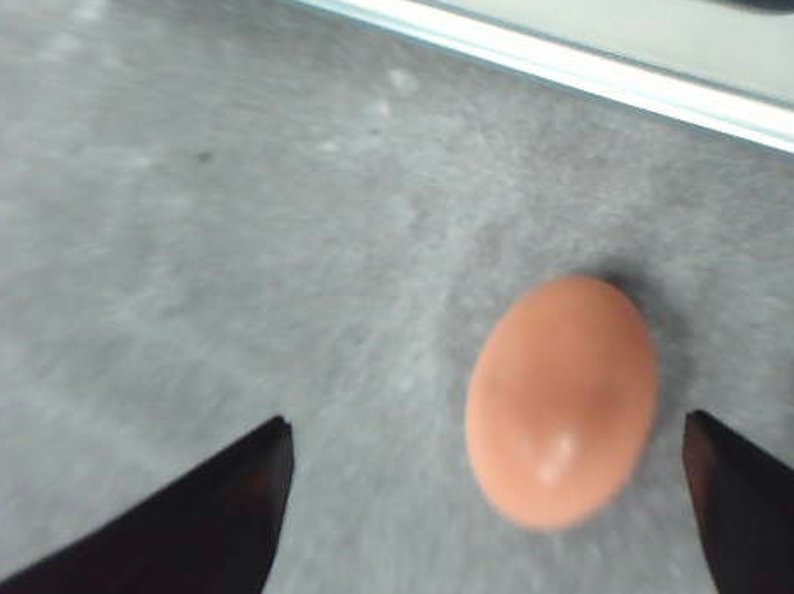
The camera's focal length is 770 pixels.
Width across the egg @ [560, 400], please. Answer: Roughly 44 mm.
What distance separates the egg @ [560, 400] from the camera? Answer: Roughly 171 mm.
